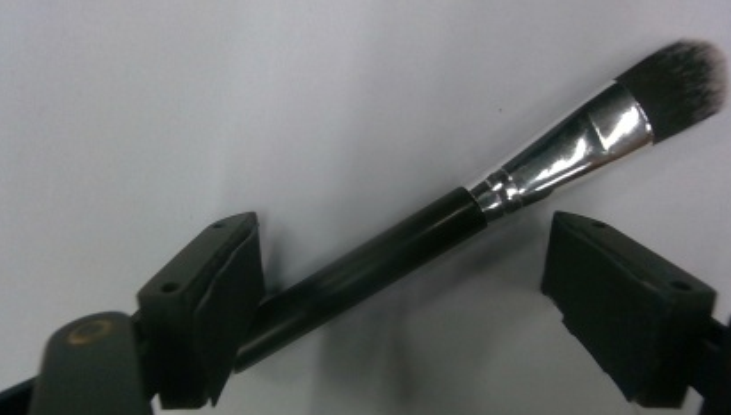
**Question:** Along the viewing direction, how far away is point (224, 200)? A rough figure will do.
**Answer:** 101 millimeters.

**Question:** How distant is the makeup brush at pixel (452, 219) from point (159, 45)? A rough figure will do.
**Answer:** 88 millimeters.

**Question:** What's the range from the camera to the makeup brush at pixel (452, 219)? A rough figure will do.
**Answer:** 97 millimeters.

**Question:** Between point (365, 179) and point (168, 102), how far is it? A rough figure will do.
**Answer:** 55 millimeters.

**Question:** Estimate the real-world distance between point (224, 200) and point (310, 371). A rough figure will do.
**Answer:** 51 millimeters.

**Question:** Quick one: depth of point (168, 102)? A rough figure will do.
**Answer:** 100 millimeters.

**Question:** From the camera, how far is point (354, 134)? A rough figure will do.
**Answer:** 101 millimeters.

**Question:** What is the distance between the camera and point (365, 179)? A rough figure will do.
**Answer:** 101 millimeters.

